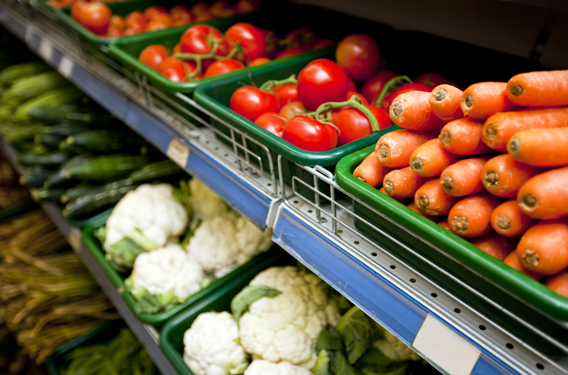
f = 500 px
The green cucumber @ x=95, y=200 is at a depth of 95.0 centimeters.
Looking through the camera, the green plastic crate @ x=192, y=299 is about 74.4 centimeters away.
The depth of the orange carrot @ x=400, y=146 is 47.4 centimeters.
